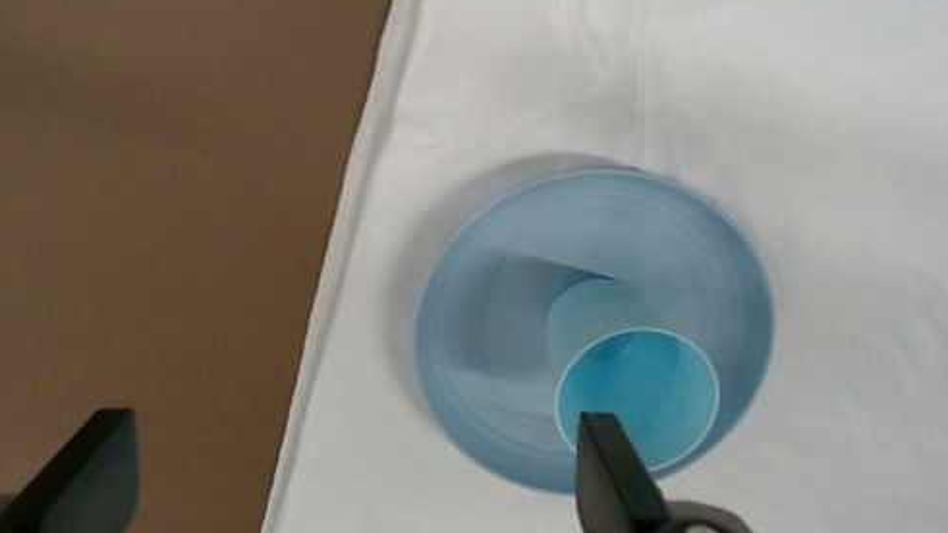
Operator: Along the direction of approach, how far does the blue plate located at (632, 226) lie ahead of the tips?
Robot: Roughly 9.7 inches.
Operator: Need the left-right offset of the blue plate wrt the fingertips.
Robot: 5.3 inches right.
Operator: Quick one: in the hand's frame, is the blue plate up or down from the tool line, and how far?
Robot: 0.4 inches up.
